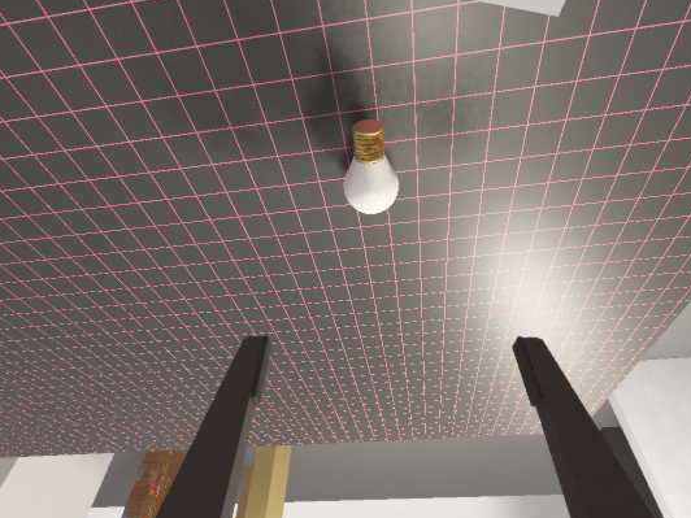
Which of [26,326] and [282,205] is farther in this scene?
[26,326]

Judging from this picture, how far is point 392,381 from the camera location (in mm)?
357

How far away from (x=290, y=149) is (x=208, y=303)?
0.147m

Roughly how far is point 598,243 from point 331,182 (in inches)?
6.58

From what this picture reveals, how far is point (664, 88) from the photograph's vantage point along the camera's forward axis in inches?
5.95

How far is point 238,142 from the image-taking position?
0.179 metres

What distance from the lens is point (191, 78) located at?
0.159 metres

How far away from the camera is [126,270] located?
25.0cm

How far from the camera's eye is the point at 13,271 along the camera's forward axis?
0.254 metres

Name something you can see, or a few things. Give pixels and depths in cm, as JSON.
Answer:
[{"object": "bulb", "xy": [370, 170], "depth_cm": 16.2}]

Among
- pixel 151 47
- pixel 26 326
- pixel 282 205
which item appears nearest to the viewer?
pixel 151 47

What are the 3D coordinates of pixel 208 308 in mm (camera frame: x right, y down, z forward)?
(-103, 38, 277)

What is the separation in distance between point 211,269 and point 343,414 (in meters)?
0.264

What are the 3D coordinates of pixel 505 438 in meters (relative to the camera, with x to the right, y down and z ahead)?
(1.099, 1.229, 2.399)

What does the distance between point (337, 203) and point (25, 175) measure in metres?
0.162

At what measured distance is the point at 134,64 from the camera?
0.511ft

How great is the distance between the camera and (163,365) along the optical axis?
345 millimetres

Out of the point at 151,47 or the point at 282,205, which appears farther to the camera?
the point at 282,205
